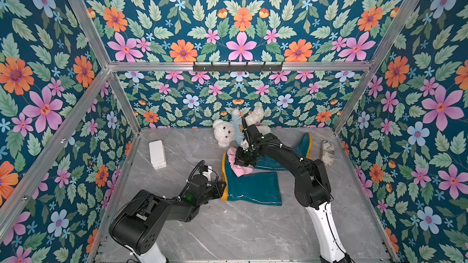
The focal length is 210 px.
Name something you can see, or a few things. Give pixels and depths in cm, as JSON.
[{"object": "black hook rail", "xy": [247, 67], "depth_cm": 93.0}, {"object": "white rectangular box", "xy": [157, 148], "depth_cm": 107.5}]
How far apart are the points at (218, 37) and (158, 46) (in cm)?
25.9
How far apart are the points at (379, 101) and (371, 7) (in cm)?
37.7
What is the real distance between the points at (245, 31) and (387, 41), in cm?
57.9
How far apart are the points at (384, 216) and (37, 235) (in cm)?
129.3
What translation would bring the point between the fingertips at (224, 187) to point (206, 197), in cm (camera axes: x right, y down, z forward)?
-6.6, 1.5, -13.1
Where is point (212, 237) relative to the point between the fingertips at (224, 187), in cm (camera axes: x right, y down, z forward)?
-4.9, 18.7, -9.2
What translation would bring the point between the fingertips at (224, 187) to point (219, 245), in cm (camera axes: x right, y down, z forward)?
-1.9, 21.1, -10.7
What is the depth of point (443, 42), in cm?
66.0
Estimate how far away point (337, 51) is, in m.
0.912
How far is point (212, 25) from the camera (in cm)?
82.4
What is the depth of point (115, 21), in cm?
81.4
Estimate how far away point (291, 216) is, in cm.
90.3
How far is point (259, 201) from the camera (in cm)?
92.1
